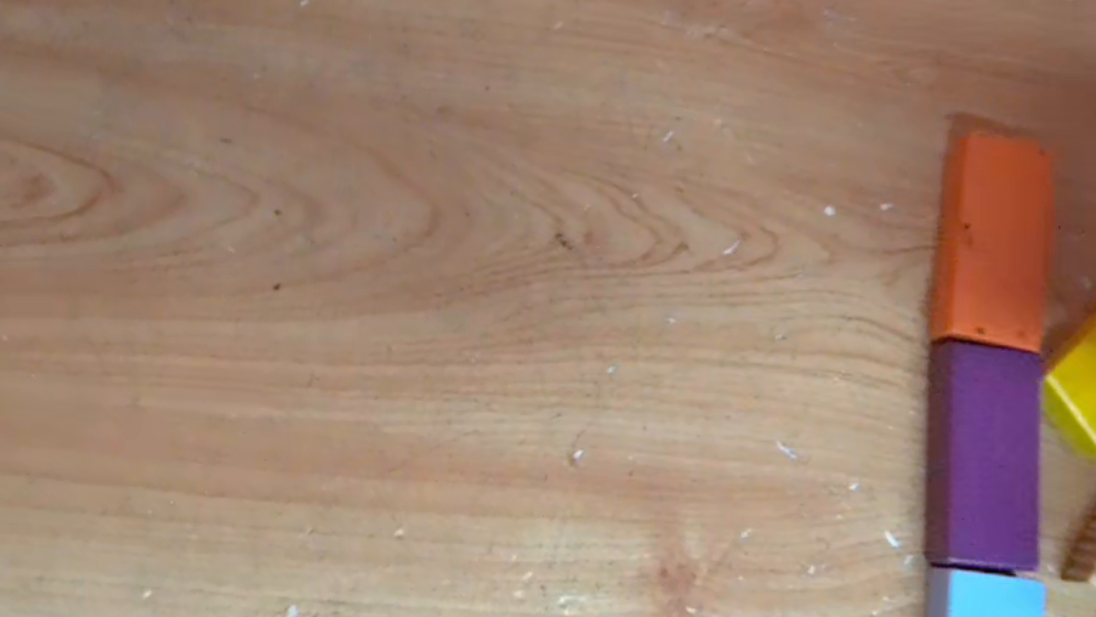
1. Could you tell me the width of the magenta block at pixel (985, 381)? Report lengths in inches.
1.3 in
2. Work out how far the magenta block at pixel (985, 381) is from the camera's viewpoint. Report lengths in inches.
11.0 in
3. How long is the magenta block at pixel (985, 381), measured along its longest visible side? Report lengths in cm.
6.0 cm
